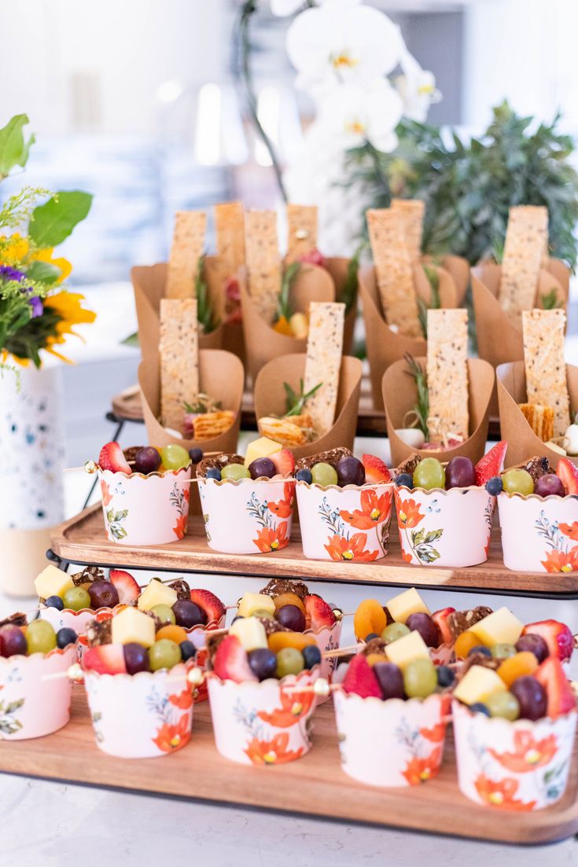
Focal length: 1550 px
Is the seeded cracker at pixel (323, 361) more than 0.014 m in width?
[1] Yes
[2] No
1
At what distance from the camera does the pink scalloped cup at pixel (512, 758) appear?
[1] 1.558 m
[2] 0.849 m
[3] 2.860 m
2
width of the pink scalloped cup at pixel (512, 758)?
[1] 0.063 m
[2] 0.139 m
1
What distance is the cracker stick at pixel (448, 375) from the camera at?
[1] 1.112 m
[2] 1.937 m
1
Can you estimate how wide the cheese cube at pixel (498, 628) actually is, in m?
0.020 m
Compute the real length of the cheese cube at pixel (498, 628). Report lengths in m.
0.032 m
